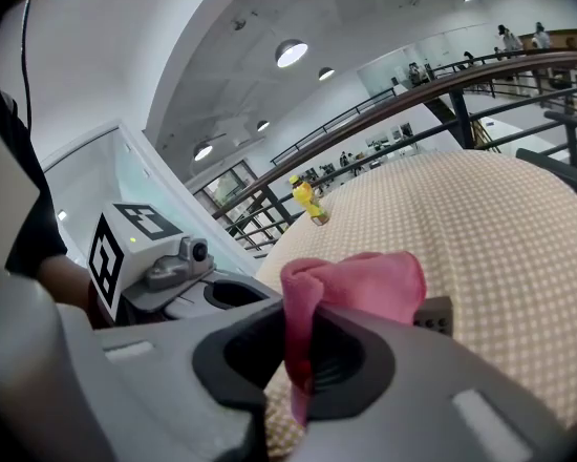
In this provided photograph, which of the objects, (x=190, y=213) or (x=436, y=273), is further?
(x=190, y=213)

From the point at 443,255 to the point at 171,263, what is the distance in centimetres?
40.6

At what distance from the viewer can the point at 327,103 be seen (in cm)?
507.8

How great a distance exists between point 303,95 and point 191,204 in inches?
252.34

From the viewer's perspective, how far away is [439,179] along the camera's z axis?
1.135ft

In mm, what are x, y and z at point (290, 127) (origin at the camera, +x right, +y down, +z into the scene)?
(20, -4523, 6162)

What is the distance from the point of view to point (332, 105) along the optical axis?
16.685 ft

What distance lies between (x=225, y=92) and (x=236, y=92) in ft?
1.651

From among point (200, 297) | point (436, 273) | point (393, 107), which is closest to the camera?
point (200, 297)

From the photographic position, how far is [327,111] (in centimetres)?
529.8

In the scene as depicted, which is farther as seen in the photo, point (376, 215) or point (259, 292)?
point (376, 215)

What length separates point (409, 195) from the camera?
39.1 cm

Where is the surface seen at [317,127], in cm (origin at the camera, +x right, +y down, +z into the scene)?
(117.2, -434.6, 583.3)

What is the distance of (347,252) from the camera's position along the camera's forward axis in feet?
1.362

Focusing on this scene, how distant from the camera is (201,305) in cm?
10.6

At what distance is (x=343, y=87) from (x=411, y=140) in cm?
642.8

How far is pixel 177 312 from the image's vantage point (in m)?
0.095

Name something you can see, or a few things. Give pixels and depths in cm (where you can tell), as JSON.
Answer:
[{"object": "cloth", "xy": [366, 282]}, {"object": "railing", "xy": [415, 96], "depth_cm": 46.7}]
